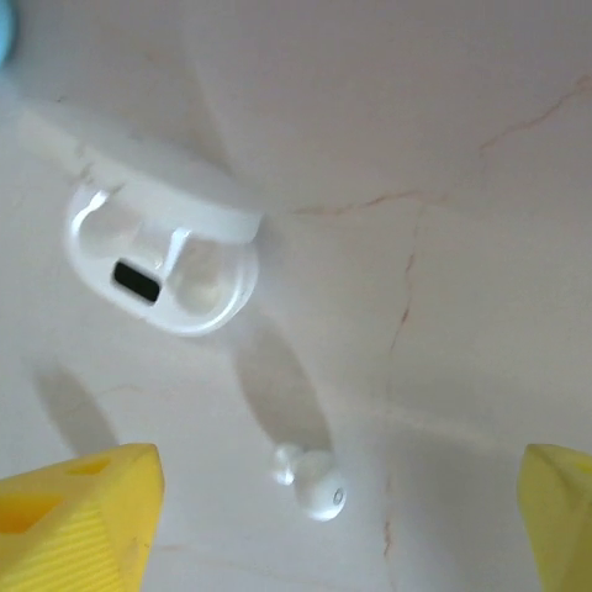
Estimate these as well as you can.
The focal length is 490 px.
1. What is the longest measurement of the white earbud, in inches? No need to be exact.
~1 in
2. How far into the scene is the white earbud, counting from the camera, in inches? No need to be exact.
~6 in
